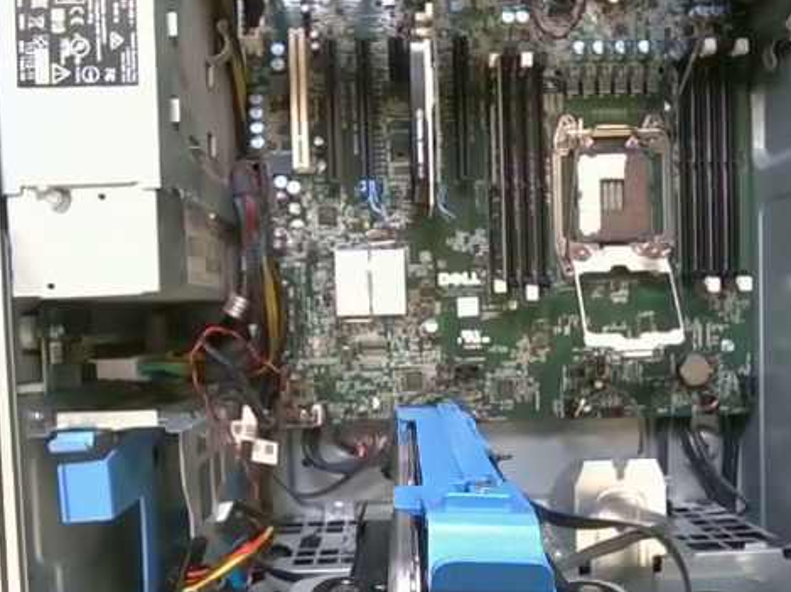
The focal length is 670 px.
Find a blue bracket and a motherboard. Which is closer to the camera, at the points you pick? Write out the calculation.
Blue bracket: pixel (108, 476), depth ≈ 29.4 cm
Motherboard: pixel (501, 152), depth ≈ 43.3 cm
Compare the depths: 29.4 < 43.3
Closer: blue bracket
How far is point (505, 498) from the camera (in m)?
0.111
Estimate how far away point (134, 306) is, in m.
0.382
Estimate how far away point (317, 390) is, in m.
0.440
